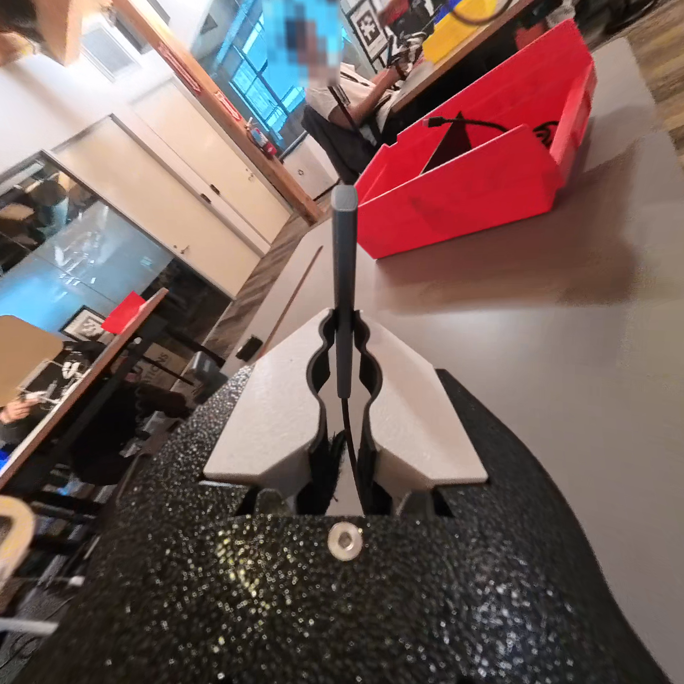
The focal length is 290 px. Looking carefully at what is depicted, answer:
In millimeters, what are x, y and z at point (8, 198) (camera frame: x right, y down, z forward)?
(-3274, -1404, 2816)

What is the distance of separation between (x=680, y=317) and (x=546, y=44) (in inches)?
14.72

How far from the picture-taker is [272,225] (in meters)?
4.96

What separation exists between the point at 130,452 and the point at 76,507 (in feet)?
1.77

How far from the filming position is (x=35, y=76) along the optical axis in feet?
9.88

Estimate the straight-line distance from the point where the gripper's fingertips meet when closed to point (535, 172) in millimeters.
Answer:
270

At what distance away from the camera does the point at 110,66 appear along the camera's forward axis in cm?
349.3

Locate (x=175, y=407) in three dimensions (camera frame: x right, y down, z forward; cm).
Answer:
(-121.4, 47.5, 209.6)

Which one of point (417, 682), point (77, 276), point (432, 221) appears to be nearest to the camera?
point (417, 682)

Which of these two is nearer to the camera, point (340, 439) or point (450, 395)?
point (450, 395)

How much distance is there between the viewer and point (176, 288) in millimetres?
3799

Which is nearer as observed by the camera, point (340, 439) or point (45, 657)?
point (45, 657)

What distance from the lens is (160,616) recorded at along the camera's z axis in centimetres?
4.1

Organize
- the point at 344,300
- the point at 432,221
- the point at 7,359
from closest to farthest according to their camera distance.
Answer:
1. the point at 344,300
2. the point at 432,221
3. the point at 7,359

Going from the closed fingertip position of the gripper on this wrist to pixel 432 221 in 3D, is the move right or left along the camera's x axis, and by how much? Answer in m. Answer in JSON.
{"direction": "right", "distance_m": 0.119}

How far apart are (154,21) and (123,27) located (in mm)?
1745

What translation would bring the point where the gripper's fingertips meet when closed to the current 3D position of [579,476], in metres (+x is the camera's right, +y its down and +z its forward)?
(0.142, 0.096, 0.020)

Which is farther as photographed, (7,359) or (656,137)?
(7,359)

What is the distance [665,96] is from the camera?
1237mm

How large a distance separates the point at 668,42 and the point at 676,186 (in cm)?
222.3

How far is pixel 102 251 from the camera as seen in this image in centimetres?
328.9

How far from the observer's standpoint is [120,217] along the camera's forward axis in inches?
135.85

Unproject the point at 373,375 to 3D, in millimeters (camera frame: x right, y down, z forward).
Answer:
(11, 11, 97)

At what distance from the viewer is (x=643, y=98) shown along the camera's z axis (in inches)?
12.63

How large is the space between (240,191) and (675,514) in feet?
17.75

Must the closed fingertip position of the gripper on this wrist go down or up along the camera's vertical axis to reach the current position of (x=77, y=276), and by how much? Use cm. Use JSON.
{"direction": "up", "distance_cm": 69.1}

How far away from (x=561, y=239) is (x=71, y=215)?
445.8 centimetres
